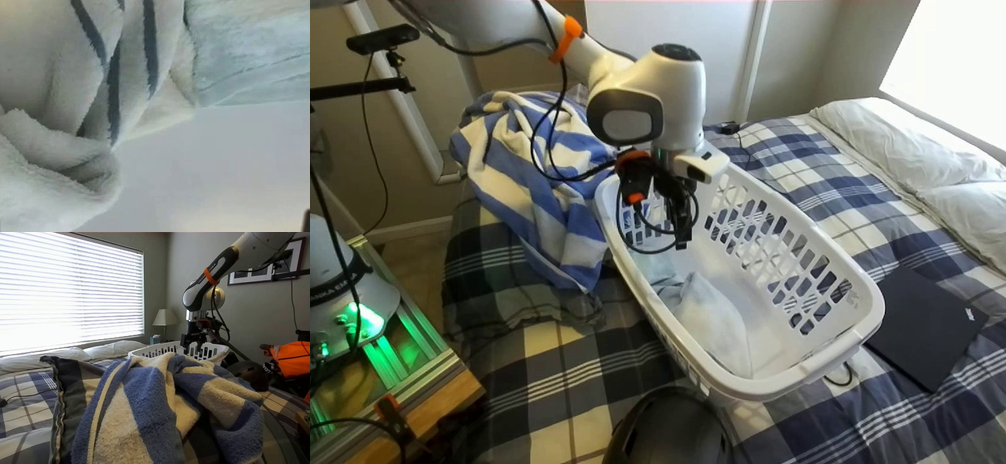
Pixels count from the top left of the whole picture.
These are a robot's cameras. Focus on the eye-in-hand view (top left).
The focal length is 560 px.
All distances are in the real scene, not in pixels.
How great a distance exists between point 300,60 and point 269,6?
0.046 m

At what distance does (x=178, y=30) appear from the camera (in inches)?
14.33

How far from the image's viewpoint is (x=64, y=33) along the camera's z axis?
0.332m

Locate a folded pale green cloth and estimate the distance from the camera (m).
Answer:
[275,0], 0.374 m

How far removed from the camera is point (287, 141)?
0.432 m

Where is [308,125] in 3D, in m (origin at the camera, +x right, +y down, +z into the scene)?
(0.107, 0.008, 0.430)

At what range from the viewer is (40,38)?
33.1 cm

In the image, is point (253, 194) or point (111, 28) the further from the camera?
point (253, 194)

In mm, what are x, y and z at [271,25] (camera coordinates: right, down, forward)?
(71, -57, 380)

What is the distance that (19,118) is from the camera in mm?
293

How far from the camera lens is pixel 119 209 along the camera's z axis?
0.431 m

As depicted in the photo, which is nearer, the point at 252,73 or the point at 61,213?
the point at 61,213

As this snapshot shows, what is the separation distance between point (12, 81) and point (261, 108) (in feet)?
0.597

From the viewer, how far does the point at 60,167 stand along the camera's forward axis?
298 millimetres

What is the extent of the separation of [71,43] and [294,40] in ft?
0.486

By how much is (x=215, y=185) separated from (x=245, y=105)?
6.5 centimetres

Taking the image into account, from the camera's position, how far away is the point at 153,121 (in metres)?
0.378
